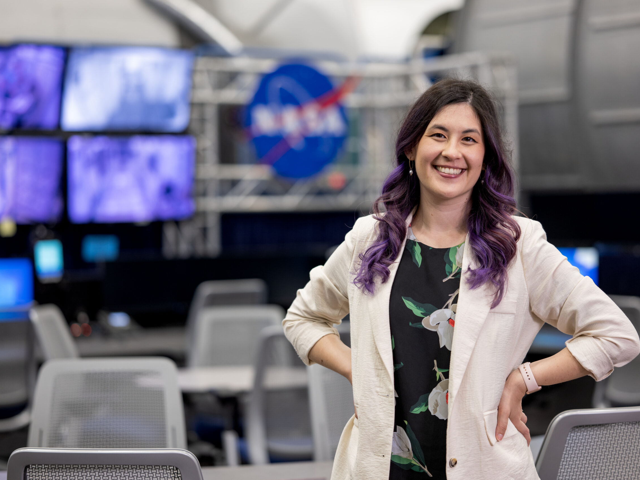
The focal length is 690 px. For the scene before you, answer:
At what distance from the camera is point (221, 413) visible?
466 cm

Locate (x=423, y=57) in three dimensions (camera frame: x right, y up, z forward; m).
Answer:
(1.65, 2.90, 10.90)

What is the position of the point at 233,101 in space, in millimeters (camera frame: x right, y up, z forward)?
(-1063, 1700, 8454)

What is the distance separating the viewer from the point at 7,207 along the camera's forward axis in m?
6.26

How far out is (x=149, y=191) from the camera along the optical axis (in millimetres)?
6751

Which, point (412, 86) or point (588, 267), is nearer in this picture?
point (588, 267)

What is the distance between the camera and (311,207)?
9579 mm

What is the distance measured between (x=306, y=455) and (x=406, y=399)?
183 centimetres

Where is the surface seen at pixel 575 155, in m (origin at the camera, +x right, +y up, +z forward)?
(2.75, 0.91, 7.39)

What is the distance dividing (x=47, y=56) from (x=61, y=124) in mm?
609

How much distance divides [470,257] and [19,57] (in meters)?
5.79

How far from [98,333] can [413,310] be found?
4.20 m

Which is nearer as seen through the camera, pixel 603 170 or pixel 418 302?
pixel 418 302

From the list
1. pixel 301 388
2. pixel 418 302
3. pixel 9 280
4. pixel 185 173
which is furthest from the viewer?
pixel 185 173

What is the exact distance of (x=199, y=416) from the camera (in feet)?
13.0

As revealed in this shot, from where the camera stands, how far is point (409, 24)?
13.0 meters

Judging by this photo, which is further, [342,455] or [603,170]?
[603,170]

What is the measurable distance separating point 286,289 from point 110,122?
2286 millimetres

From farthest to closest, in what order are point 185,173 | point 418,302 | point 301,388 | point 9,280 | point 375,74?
point 375,74, point 185,173, point 9,280, point 301,388, point 418,302

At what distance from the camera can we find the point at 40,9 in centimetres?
841

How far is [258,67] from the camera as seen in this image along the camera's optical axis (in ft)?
27.0

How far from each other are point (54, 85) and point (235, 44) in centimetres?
411

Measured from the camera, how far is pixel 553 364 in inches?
50.1
